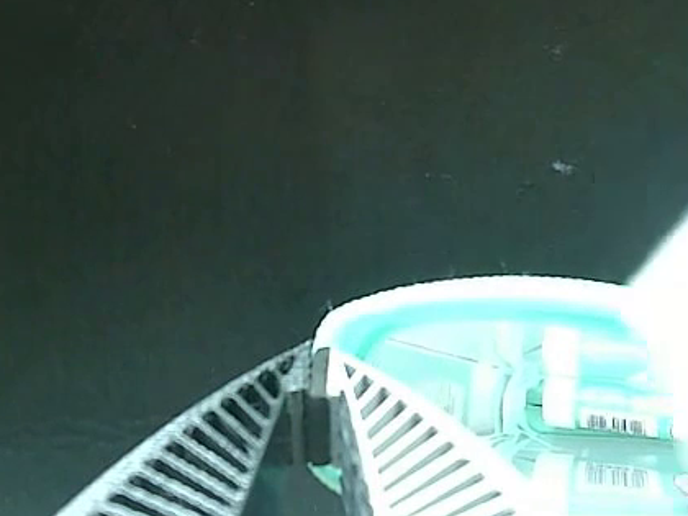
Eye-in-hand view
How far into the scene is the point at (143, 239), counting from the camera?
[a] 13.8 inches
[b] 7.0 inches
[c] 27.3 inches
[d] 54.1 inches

a

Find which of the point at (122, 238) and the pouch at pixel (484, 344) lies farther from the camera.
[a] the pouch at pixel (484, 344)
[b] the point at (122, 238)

b

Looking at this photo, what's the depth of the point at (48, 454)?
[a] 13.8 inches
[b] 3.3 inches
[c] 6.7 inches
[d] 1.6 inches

a

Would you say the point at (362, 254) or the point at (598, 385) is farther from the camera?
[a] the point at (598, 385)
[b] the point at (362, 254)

b

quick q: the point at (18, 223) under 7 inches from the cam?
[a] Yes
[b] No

b

